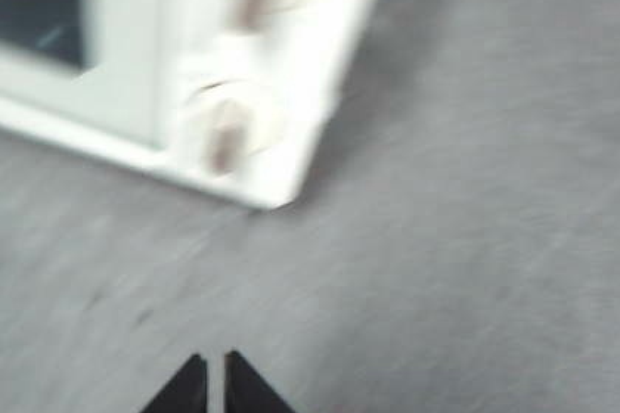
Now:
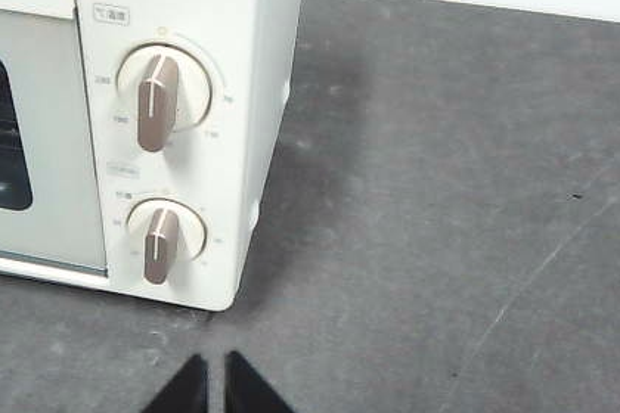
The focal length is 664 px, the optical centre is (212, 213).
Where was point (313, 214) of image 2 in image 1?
[376, 106]
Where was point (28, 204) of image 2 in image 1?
[83, 69]
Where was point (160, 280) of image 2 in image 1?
[218, 173]
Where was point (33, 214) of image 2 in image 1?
[87, 81]
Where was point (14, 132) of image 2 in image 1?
out of view
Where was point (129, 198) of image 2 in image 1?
[200, 78]
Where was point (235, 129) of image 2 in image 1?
[336, 18]
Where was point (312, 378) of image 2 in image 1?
[358, 284]
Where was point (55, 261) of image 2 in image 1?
[103, 133]
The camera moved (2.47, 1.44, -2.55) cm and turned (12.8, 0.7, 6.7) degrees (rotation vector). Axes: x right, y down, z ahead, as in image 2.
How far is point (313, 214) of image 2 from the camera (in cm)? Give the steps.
Match in image 1: (376, 106)
Lens distortion: small
Corrected for the turn = (376, 106) rotated by (-12.8, -0.7, -6.7) degrees = (360, 237)
Parallax in x = 360 - 313 = 47 px
Pixels from centre = 360 - 212 = 148 px
Depth = (focal length * move right - pixels from centre * move ahead) / parallax = (664 * 2.47 - 148 * (-2.55)) / 47 = (1640.08 - (-377.4)) / 47 = 2017.48 / 47 = 42.9 cm
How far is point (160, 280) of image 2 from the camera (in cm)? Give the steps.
Match in image 1: (218, 173)
Lens distortion: small
Corrected for the turn = (218, 173) rotated by (-12.8, -0.7, -6.7) degrees = (214, 322)
Parallax in x = 214 - 160 = 54 px
Pixels from centre = 214 - 212 = 2 px
Depth = (focal length * move right - pixels from centre * move ahead) / parallax = (664 * 2.47 - 2 * (-2.55)) / 54 = (1640.08 - (-5.1)) / 54 = 1645.18 / 54 = 30.5 cm
